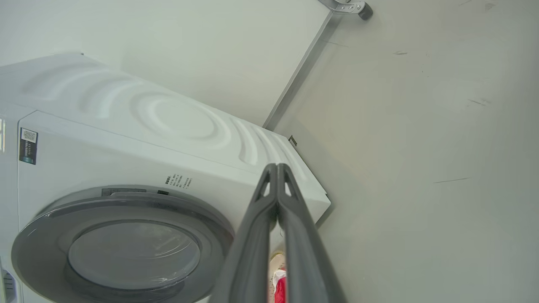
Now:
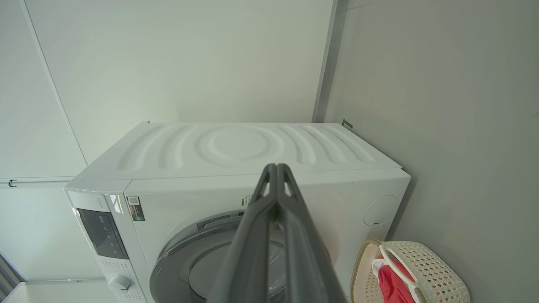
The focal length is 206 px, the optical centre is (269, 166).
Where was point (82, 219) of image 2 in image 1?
out of view
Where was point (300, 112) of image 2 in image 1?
[255, 114]
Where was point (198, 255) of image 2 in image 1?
[93, 225]
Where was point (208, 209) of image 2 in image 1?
[124, 176]
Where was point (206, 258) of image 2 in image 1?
[101, 230]
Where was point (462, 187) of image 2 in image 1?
[365, 223]
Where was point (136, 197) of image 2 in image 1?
[35, 132]
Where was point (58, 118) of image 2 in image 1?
out of view
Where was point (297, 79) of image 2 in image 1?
[264, 83]
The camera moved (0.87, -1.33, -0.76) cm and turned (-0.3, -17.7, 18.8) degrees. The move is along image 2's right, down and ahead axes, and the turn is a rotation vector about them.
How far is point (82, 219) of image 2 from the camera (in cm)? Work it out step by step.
Same point in image 1: out of view, so can't triangulate
Depth by eye ≈ 48.5 cm
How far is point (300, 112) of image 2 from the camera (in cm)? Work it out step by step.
Same point in image 1: (255, 114)
Lens distortion: small
Corrected for the turn = (255, 114) rotated by (0.3, 17.7, -18.8) degrees = (302, 109)
Disparity in y = 109 - 112 = -3 px, too small to triangulate
Depth by eye ≈ 100.7 cm
